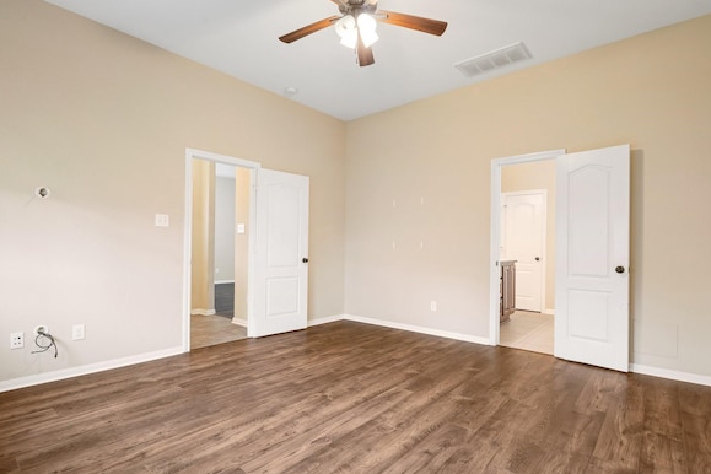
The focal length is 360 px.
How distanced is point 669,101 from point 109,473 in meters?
4.98

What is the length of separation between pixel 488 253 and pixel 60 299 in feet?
14.1

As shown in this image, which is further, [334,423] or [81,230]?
[81,230]

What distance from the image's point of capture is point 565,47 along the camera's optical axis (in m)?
3.57

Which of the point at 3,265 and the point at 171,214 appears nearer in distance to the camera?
the point at 3,265

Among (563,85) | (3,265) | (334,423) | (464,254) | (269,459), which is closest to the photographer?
(269,459)

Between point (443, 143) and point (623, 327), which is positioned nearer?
point (623, 327)

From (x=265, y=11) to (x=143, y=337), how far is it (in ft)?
10.7

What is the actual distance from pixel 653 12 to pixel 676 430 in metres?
3.29

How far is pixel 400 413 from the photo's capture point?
98.6 inches

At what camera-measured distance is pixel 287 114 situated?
498cm

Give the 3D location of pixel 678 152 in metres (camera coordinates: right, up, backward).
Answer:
(2.90, 0.75, -3.15)

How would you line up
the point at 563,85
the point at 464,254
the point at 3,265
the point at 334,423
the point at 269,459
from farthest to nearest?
the point at 464,254 > the point at 563,85 > the point at 3,265 > the point at 334,423 > the point at 269,459

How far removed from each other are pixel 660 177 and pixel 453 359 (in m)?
2.59

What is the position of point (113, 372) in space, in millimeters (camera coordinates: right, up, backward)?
(-2198, -1237, -3275)

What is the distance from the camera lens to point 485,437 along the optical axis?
2.18 metres

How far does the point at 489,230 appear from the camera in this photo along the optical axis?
4248 millimetres

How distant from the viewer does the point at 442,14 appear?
3.09 meters

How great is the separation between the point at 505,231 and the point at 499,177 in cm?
300

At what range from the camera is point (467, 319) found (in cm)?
441

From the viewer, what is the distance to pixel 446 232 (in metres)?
4.64

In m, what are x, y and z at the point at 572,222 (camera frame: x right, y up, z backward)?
(2.23, 0.14, -3.61)

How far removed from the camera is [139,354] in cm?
356
